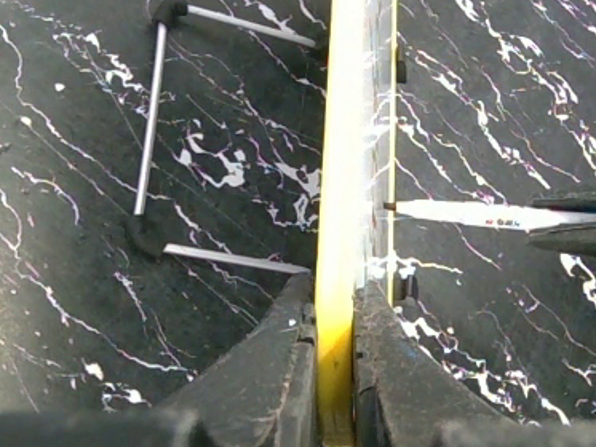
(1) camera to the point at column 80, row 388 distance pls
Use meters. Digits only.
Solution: 0.324
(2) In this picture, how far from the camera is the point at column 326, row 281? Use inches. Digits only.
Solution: 4.7
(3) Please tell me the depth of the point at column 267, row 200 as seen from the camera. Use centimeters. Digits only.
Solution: 40.6
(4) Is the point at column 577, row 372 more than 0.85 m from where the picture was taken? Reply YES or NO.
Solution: NO
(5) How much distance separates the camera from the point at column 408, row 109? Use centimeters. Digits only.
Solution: 48.9
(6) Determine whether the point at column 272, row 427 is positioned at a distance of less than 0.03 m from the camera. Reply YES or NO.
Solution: NO
